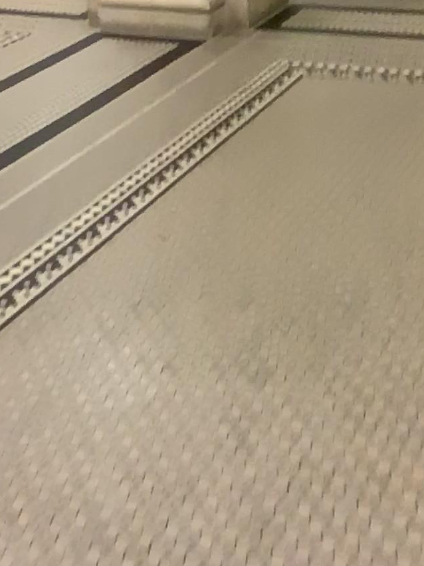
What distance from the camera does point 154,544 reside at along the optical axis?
221cm

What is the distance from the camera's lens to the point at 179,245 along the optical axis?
11.4 ft

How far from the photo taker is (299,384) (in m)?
2.70

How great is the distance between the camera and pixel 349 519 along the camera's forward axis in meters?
2.24

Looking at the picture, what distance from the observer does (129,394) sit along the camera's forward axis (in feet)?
8.89

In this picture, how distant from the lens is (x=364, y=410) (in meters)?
2.59

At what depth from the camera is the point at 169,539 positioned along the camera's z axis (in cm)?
222

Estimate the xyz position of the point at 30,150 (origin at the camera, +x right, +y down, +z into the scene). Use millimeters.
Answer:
(-736, -537, 4254)

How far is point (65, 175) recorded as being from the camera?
13.2ft

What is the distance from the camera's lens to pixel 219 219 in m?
3.61
